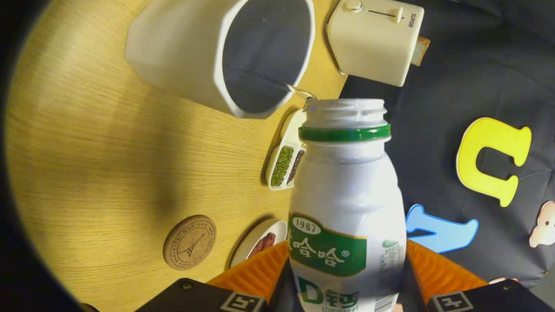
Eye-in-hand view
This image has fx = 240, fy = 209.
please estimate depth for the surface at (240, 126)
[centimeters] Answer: 31 cm
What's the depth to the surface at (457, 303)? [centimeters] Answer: 5 cm
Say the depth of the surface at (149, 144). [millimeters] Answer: 189 mm
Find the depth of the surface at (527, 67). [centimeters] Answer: 47 cm
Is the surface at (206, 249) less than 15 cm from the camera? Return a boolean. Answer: false
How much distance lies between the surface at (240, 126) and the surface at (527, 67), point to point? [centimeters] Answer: 110 cm
